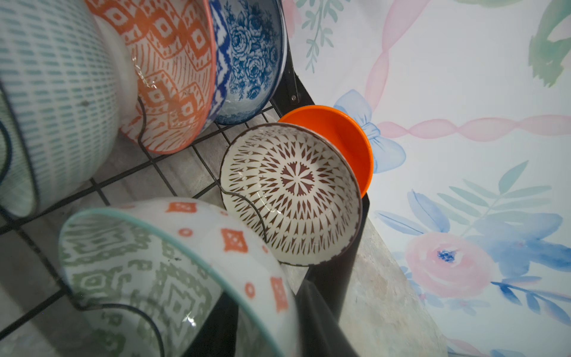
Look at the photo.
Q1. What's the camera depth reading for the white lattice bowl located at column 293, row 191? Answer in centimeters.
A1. About 19.7 cm from the camera.

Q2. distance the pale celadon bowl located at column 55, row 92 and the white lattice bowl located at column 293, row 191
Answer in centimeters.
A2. The distance is about 16.6 cm.

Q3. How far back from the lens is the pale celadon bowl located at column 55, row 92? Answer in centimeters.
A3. 6.1 cm, roughly.

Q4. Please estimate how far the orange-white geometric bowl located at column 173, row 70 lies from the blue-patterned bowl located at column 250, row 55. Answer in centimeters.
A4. I'd say 7.8 cm.

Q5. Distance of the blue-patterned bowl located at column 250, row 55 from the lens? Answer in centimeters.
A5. 20.2 cm or so.

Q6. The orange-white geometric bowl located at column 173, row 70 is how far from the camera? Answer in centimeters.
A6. Depth: 16.5 cm.

